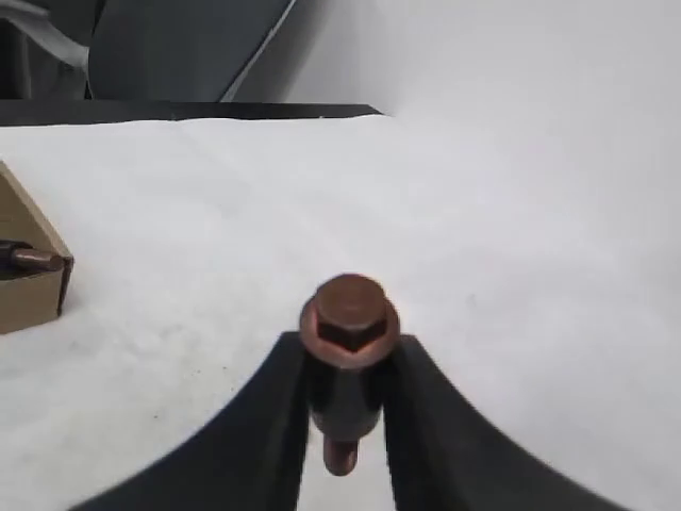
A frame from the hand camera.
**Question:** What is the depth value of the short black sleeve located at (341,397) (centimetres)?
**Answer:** 10

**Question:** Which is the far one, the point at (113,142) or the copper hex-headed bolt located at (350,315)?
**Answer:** point at (113,142)

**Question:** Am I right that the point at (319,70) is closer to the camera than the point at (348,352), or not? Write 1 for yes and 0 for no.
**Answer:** 0

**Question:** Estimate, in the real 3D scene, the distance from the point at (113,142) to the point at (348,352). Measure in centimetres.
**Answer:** 43

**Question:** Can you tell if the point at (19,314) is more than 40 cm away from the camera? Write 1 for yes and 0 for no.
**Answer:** 0

